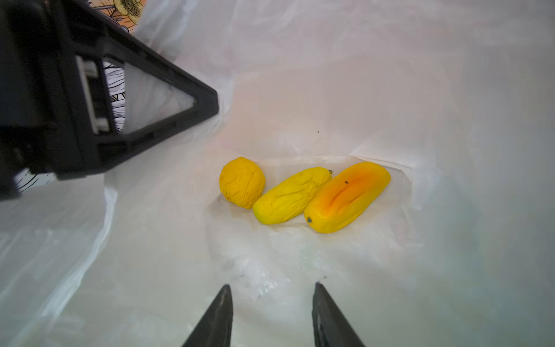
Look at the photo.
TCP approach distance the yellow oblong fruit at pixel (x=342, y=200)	0.135 m
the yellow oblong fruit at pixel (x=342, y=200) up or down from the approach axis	down
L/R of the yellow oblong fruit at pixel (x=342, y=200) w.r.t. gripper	right
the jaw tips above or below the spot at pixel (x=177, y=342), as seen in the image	above
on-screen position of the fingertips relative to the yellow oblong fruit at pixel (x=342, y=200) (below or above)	below
